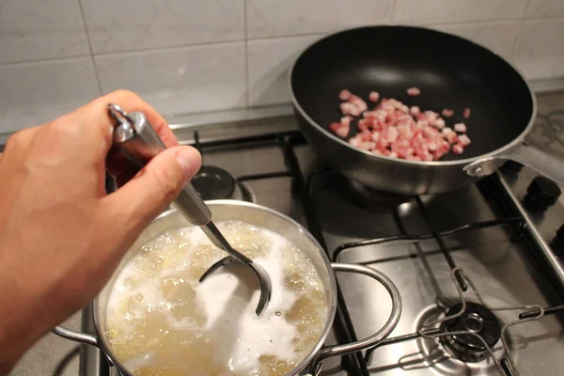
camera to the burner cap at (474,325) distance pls 758 mm.
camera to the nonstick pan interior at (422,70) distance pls 990 mm.
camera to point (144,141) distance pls 594 mm.
